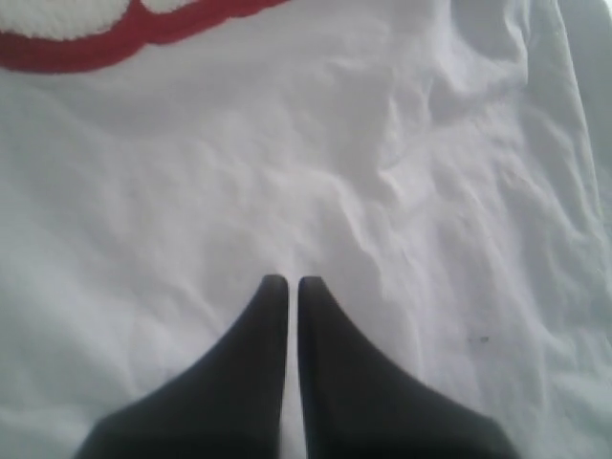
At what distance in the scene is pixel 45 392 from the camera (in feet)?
0.46

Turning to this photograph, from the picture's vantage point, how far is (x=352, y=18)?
0.23 meters

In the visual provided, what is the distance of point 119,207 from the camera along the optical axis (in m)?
0.16

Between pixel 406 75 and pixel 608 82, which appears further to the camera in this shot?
pixel 608 82

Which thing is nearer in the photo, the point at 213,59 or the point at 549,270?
the point at 213,59

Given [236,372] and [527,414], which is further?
[527,414]

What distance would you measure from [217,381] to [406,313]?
151 mm

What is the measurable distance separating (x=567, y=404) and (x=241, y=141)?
217 millimetres

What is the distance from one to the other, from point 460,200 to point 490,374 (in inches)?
3.34

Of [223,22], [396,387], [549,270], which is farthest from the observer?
[549,270]

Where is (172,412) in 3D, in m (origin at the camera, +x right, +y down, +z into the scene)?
(-0.018, 0.027, 0.063)

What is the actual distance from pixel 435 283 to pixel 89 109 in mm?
163

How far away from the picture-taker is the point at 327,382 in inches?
2.92

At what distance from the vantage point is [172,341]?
16.1 centimetres

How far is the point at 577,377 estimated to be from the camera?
0.26 meters

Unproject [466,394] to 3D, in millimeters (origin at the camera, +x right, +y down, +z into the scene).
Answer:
(75, 86, 219)

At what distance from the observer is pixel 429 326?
0.22 meters

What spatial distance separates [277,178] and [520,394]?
16.2cm

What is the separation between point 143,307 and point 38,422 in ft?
0.14

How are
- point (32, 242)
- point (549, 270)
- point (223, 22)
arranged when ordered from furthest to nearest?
point (549, 270) > point (223, 22) > point (32, 242)

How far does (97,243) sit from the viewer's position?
155 millimetres

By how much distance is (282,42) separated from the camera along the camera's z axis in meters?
0.20

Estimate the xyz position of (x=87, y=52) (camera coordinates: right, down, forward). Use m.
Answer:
(-0.074, -0.053, 0.162)
